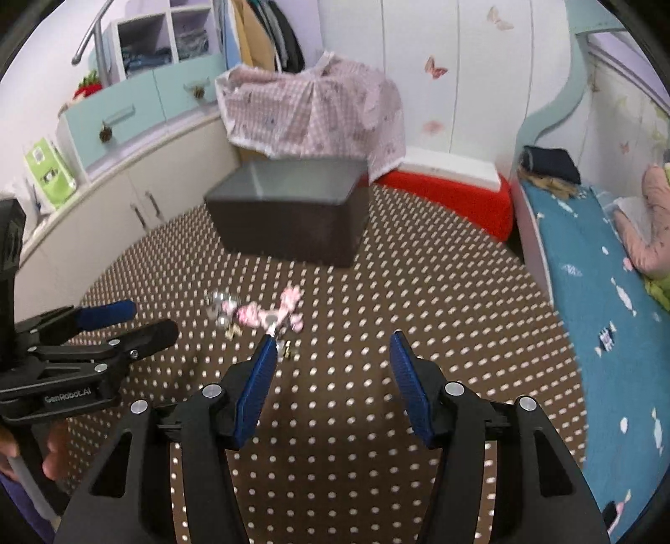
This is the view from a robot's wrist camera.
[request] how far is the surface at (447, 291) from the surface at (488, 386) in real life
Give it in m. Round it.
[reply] 0.09 meters
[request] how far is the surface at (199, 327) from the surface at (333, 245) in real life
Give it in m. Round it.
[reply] 0.13 meters
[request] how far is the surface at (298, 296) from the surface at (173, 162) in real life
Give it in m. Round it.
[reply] 0.87 meters
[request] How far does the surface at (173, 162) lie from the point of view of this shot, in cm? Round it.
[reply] 74 centimeters
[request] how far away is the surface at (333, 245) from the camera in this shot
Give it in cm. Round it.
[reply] 21 centimeters
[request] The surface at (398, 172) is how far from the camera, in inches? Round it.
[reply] 46 inches
